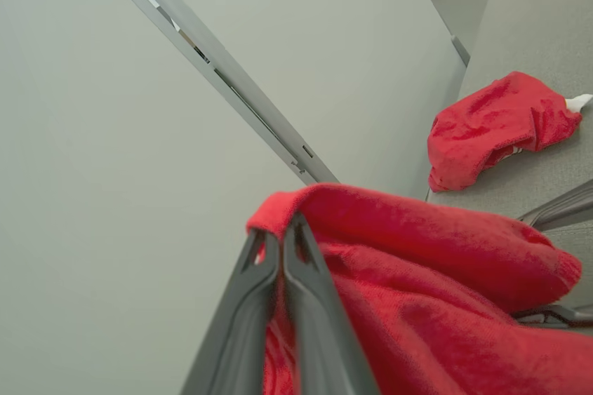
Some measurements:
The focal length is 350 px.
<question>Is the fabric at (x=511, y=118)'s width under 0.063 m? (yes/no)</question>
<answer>no</answer>
